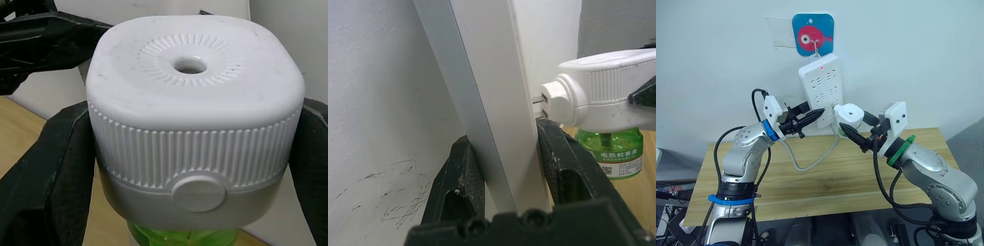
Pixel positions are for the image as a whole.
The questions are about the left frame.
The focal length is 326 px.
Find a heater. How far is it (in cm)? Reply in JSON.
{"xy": [195, 97], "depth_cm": 7.4}
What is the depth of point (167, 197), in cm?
7.9
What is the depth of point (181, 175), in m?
0.076
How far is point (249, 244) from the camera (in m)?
0.310
